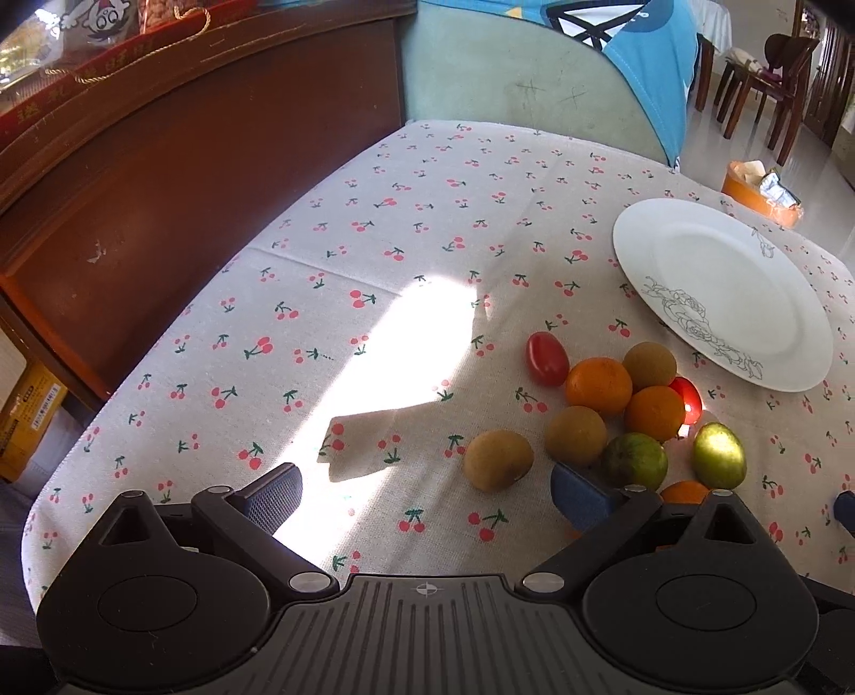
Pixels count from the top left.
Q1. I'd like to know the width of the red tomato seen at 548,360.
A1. 0.02m.

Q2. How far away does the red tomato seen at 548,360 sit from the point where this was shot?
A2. 0.19m.

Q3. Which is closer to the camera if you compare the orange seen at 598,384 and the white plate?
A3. The orange.

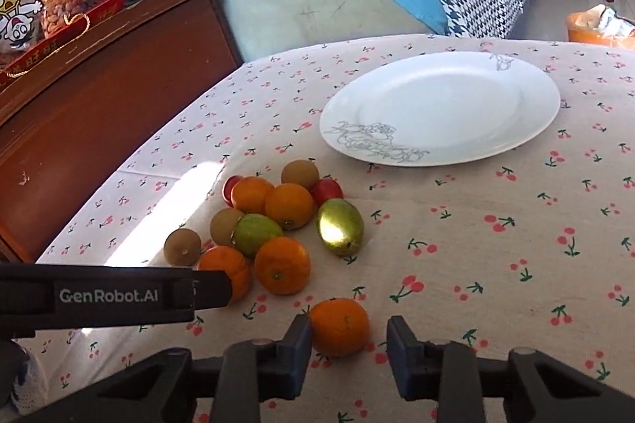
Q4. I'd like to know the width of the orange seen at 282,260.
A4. 0.03m.

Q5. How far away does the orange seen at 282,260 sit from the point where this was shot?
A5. 0.21m.

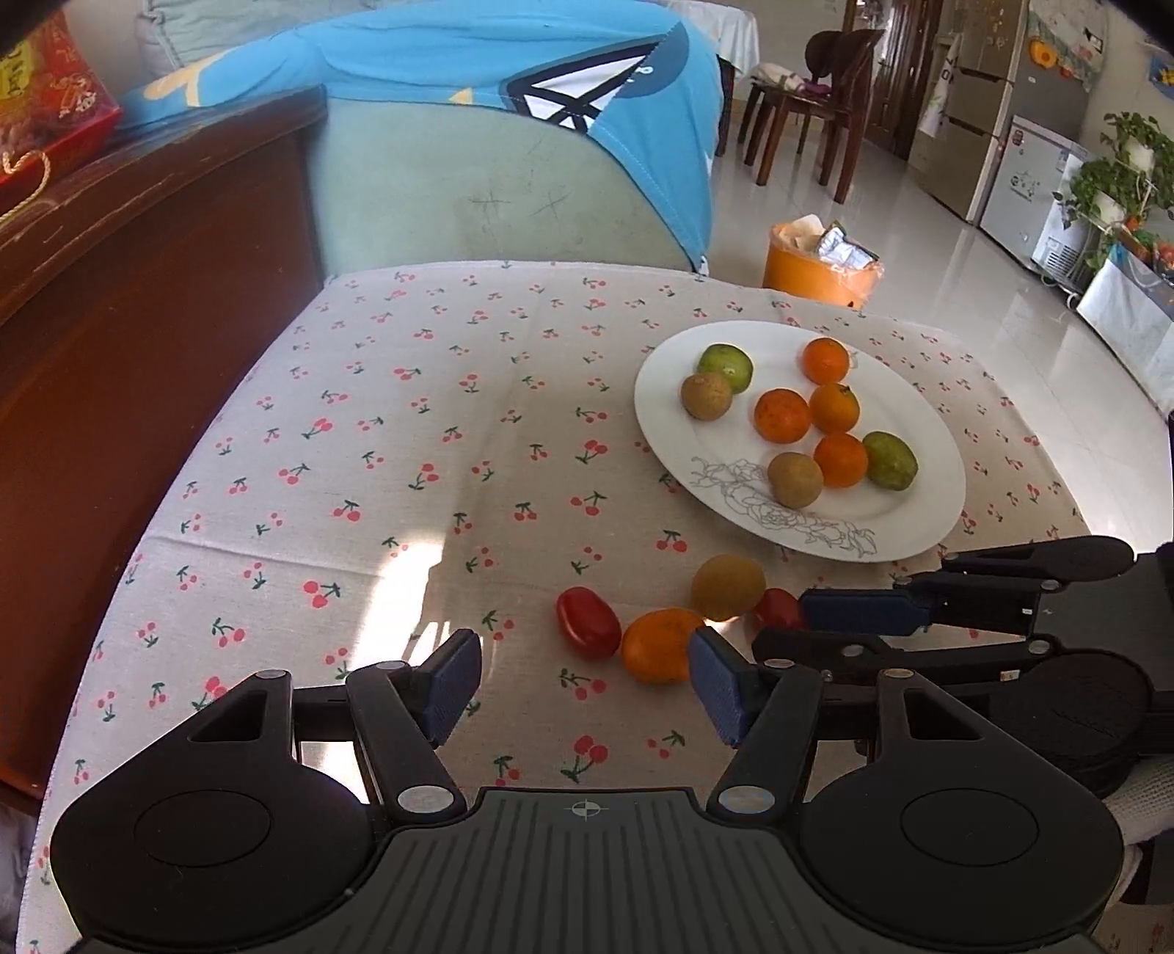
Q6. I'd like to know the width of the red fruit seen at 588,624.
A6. 0.02m.

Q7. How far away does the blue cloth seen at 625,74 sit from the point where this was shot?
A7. 0.29m.

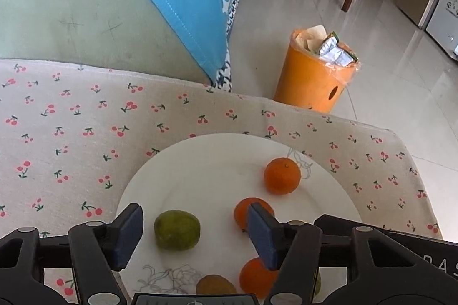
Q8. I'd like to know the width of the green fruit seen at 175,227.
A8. 0.03m.

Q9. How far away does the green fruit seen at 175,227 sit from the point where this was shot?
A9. 0.21m.

